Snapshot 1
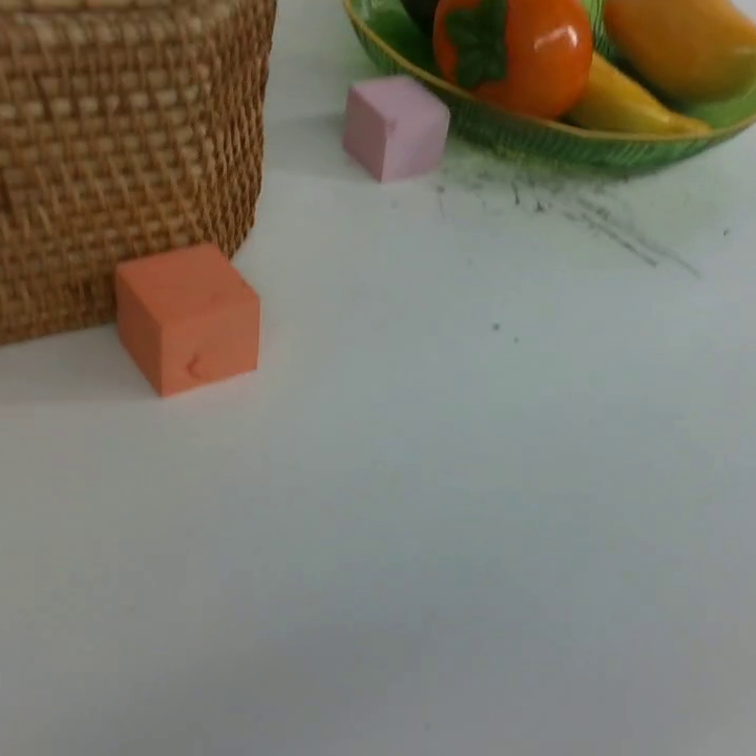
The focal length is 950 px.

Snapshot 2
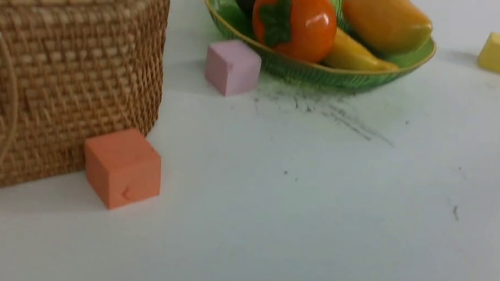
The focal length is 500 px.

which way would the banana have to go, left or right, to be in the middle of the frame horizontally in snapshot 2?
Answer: left
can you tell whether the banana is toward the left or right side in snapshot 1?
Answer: right
